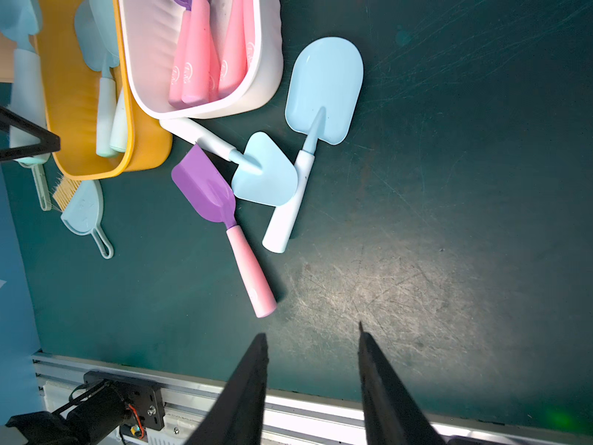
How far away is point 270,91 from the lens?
246mm

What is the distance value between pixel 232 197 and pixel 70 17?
34.0 cm

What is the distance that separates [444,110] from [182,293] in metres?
0.38

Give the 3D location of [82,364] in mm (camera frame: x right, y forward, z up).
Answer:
(-398, 495, -246)

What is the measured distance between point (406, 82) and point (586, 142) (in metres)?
0.14

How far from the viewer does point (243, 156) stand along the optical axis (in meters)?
0.29

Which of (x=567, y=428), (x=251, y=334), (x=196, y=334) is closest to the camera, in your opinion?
(x=567, y=428)

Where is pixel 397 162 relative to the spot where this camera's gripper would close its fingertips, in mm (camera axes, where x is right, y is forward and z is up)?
(90, 130, 99)

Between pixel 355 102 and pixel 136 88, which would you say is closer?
pixel 355 102

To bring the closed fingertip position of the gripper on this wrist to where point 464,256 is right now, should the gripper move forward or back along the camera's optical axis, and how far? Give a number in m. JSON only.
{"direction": "forward", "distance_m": 0.118}

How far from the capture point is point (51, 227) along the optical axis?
489mm

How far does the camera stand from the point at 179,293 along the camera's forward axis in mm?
369

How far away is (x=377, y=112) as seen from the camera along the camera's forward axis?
0.23 m

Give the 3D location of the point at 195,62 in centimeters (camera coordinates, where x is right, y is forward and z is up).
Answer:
(-10.1, 25.0, 15.1)

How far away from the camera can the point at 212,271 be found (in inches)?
13.34

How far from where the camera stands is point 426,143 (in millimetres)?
215

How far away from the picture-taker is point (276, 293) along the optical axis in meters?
0.30

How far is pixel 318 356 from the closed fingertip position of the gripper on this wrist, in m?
0.21

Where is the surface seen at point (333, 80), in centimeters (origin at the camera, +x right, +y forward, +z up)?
(3.5, 23.1, 12.6)

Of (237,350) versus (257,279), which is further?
(237,350)

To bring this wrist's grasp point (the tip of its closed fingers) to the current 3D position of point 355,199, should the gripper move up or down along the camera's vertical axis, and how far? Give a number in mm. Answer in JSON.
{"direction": "up", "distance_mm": 69}

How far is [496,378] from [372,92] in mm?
264

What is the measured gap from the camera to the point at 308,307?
0.29 meters

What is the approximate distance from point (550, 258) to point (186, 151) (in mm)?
391

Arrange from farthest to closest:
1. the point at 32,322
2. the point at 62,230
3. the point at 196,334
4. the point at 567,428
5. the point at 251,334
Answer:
the point at 32,322, the point at 62,230, the point at 196,334, the point at 251,334, the point at 567,428

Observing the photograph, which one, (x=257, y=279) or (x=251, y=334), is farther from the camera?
(x=251, y=334)

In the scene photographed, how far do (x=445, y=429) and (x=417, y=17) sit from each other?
0.35 meters
